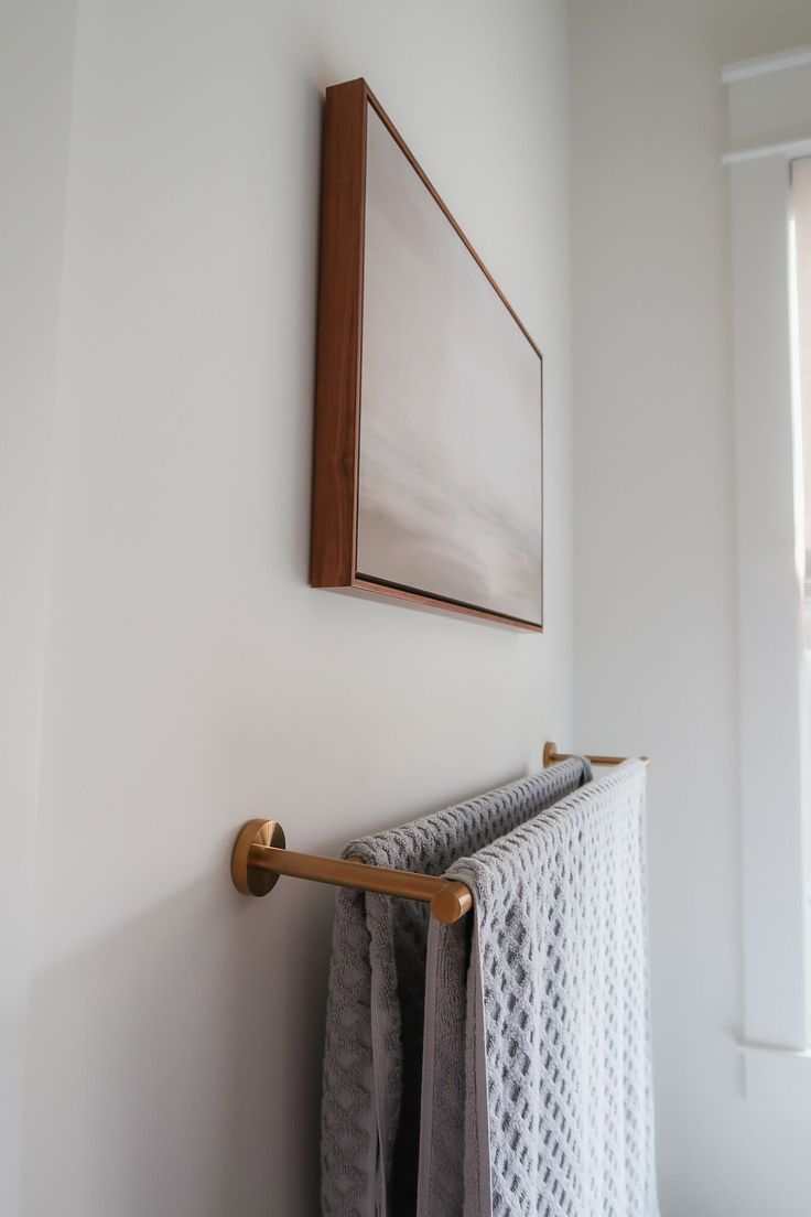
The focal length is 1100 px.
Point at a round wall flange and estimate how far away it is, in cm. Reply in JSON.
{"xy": [242, 855], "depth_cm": 75.5}
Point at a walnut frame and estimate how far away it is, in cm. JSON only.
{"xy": [349, 355], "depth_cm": 84.7}
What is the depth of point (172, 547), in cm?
70.9
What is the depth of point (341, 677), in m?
0.902
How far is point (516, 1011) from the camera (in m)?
0.775
